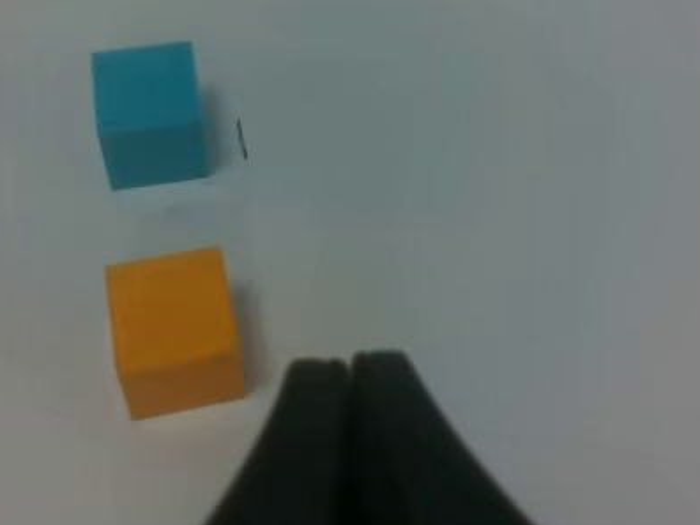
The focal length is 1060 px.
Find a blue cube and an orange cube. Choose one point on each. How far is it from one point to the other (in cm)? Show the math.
Blue cube: at (145, 85), depth ~ 41.1 cm
Orange cube: at (177, 345), depth ~ 34.7 cm
Gap in the image plane ~ 9.0 cm
Depth gap = 41.1 - 34.7 = 6.4 cm
Straight-line distance = sqrt(gap in the image plane**2 + depth gap**2) = sqrt(9.0**2 + 6.4**2) = 11.0 cm
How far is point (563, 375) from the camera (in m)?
0.38
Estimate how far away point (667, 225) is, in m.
0.42
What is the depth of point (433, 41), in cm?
48.0
